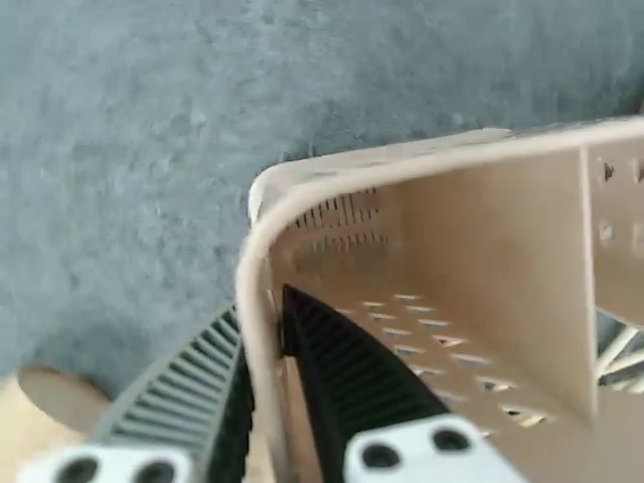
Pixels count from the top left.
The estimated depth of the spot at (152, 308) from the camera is 22.9 cm.
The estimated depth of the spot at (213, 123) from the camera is 22.6 cm.
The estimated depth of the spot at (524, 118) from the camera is 23.5 cm.
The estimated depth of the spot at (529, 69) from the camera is 23.1 cm.
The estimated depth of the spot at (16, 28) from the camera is 21.3 cm.
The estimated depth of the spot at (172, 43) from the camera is 21.8 cm.
